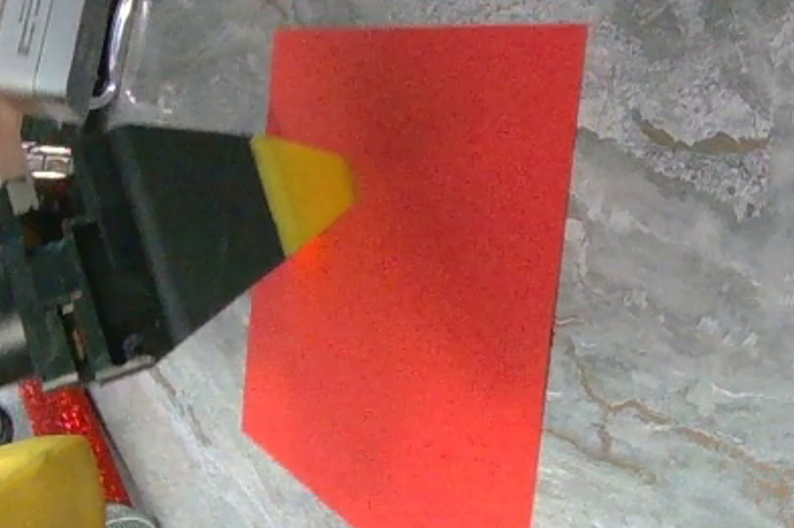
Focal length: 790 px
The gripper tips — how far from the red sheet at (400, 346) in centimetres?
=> The distance separating the red sheet from the fingertips is 20.0cm.
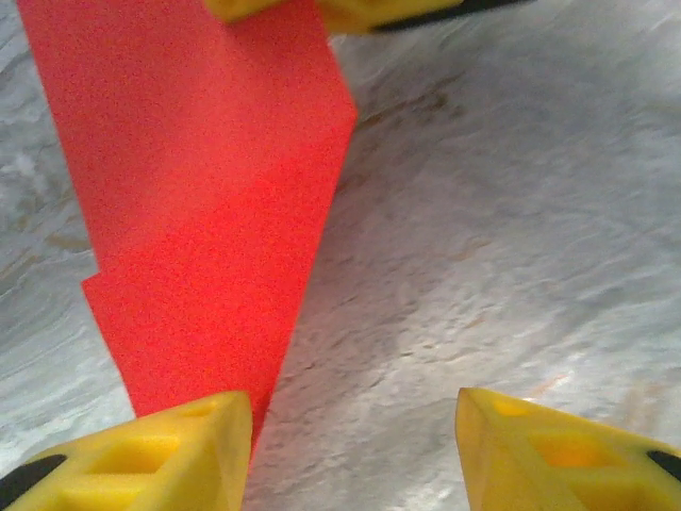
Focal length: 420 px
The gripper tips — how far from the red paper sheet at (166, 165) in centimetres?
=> The distance separating the red paper sheet from the fingertips is 8.9cm.
